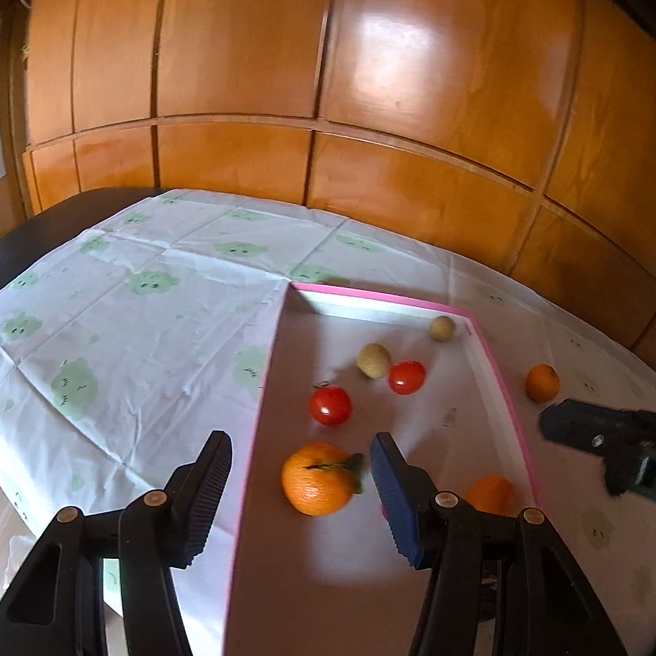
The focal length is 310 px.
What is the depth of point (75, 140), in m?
0.572
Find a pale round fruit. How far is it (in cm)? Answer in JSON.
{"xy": [373, 361], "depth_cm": 23.1}
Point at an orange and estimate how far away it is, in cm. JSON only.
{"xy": [320, 476], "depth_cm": 14.9}
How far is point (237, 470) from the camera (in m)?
0.183
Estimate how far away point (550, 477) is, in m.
0.190
